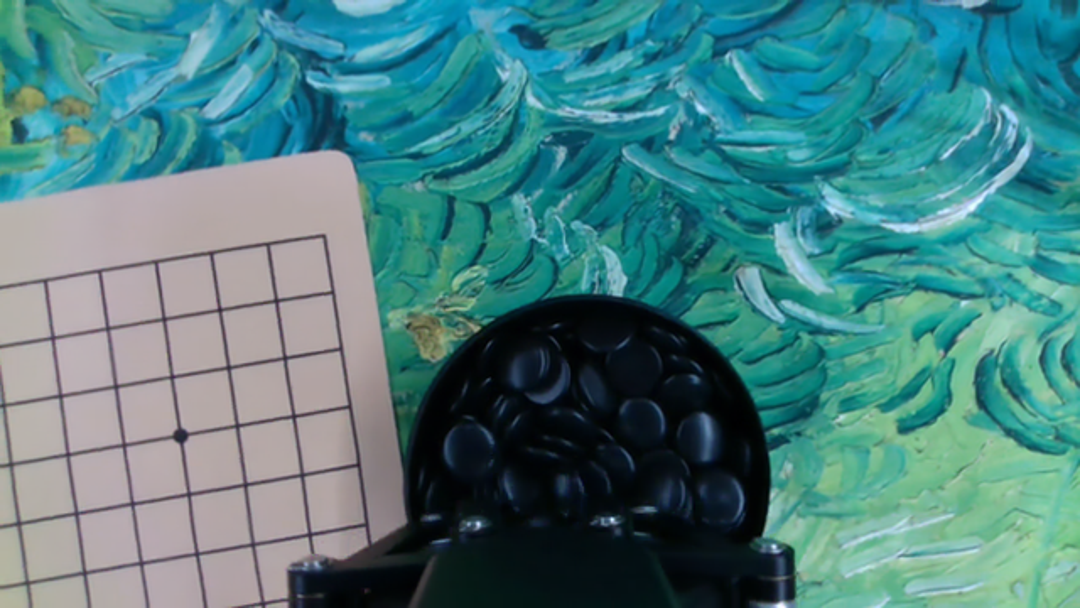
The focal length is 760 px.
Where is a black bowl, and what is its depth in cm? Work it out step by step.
Location: (586, 416)
Edge pixels: (422, 403), (759, 424)
Size in the image = sqrt((759 - 422)**2 + (424 - 403)**2) = 338 px
True size ~ 12.2 cm
Distance = focal length * true size / size in the image = 760 * 12.2 / 338 = 27.4 cm
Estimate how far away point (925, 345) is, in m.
0.324
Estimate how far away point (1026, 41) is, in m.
0.331
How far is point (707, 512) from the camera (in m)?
0.279
